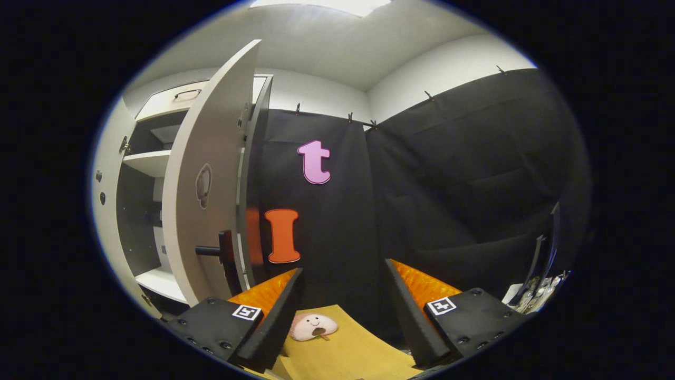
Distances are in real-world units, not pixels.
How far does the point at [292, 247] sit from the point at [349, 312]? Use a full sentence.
The actual distance between the point at [349, 312] and the point at [292, 247] is close to 61.9 cm.
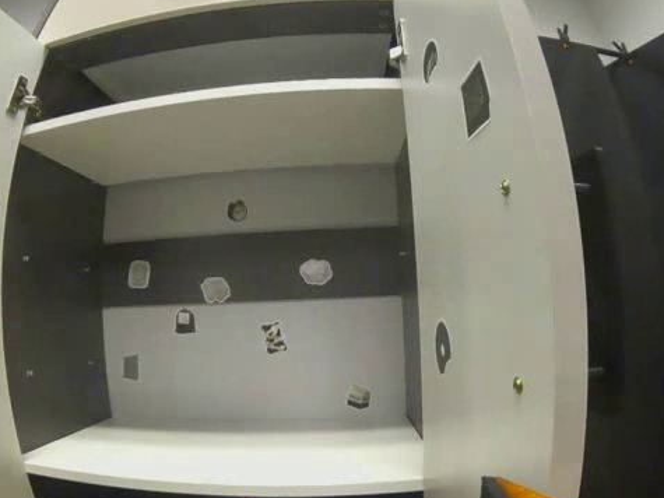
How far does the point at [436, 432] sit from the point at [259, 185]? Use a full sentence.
The actual distance between the point at [259, 185] and the point at [436, 432] is close to 54.2 cm.
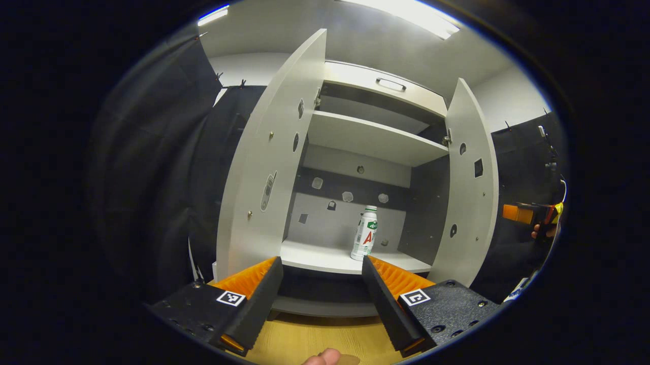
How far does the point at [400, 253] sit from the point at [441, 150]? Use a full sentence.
The actual distance between the point at [441, 150] and the point at [400, 253] is close to 50.5 cm.
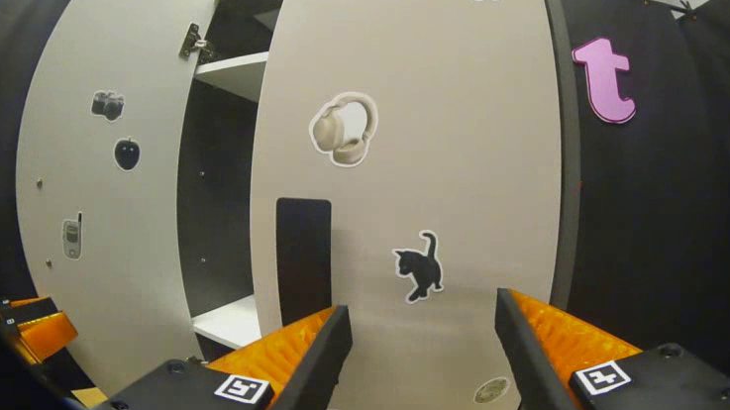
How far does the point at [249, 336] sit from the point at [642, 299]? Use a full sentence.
The actual distance between the point at [642, 299] and the point at [249, 336] is close to 94.9 cm.
